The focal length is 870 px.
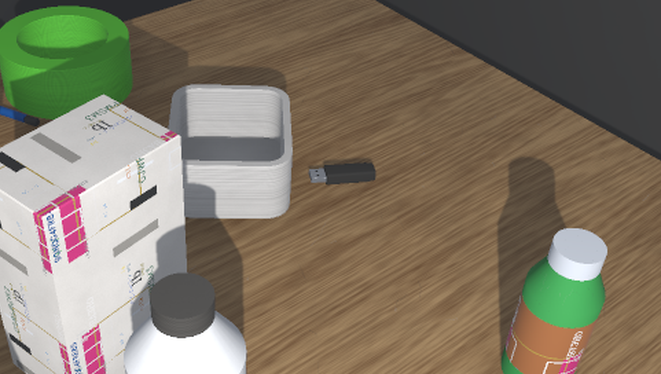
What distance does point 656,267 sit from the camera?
63.8 cm

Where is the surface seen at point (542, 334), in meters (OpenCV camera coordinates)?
(0.123, 0.086, 0.505)

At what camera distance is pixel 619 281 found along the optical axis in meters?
0.623

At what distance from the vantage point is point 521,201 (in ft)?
2.257

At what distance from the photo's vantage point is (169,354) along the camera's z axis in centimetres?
39.9

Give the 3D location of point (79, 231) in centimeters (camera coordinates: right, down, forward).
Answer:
(-12.5, 2.2, 43.0)

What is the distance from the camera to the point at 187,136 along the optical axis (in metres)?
0.715

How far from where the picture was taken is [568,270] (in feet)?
1.580

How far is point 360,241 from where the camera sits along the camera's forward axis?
637 millimetres

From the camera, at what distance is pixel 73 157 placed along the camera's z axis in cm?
44.2

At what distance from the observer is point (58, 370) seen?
484 mm
